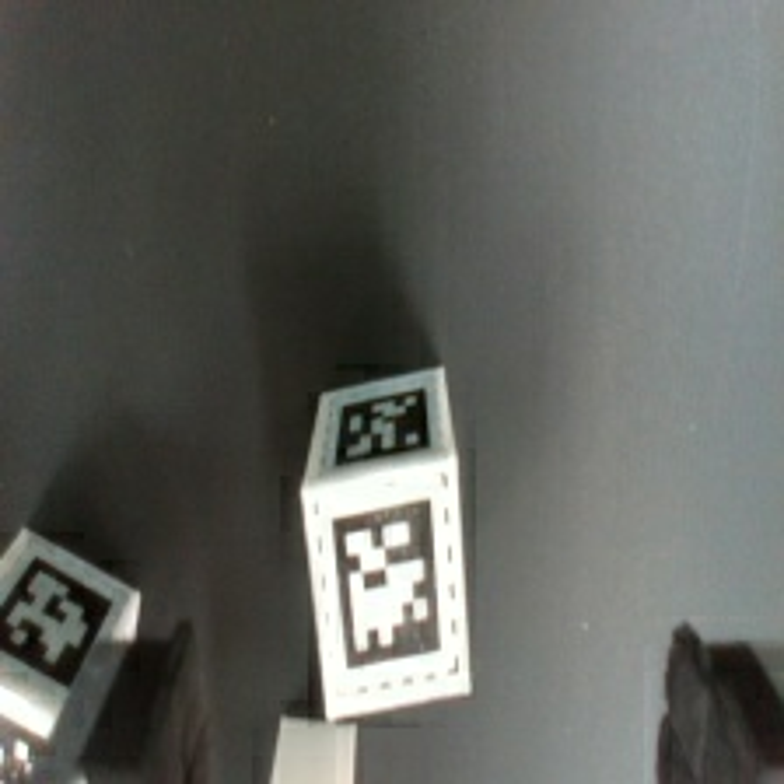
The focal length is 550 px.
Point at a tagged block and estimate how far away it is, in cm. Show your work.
Pixel: (379, 488)
Opposite edges: (308, 552), (461, 535)
Size in the image = sqrt((461 - 308)**2 + (552 - 535)**2) = 154 px
Physical size ~ 3.0 cm
Depth = focal length * physical size / size in the image = 550 * 3.0 / 154 = 10.7 cm
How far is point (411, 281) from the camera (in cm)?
13.0
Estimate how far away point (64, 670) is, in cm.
12.4
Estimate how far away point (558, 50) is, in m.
0.121
